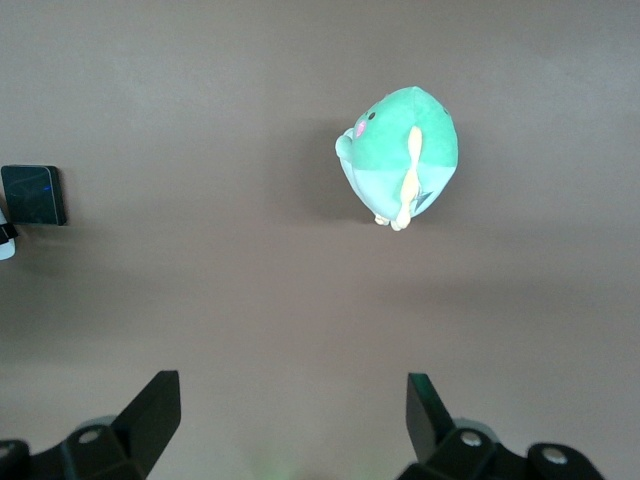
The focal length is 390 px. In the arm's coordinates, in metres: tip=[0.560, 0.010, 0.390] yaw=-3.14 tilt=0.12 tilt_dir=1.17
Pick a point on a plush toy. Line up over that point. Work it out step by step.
Plush toy: at (398, 154)
Where the gripper would land: (325, 221)
Error right in the image ≈ 0.072 m
Error up in the image ≈ 0.092 m
Image right, in the arm's axes = (cos(yaw), sin(yaw)) = (cos(-3.14), sin(-3.14)) = (-1.000, -0.002)
Image up, in the arm's axes = (-sin(yaw), cos(yaw)) = (0.002, -1.000)
Move = error right × image right + error up × image up = 0.072 × (-1.000, -0.002) + 0.092 × (0.002, -1.000) = (-0.072, -0.092) m
Target = tip + move = (0.560, 0.010) + (-0.072, -0.092) = (0.488, -0.082) m
Length of the move = √((-0.072)² + (-0.092)²) = 0.117 m
Lined up to begin with (within 0.02 m)? 0.117 ≥ 0.02, so no
